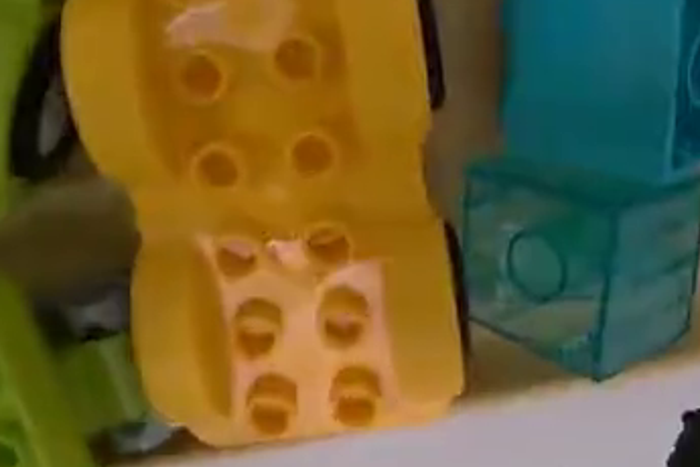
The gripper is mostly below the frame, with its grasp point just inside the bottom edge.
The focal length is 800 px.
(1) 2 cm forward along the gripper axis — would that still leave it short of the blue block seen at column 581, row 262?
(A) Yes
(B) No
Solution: (A) Yes
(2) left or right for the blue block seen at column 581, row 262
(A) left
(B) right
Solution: (B) right
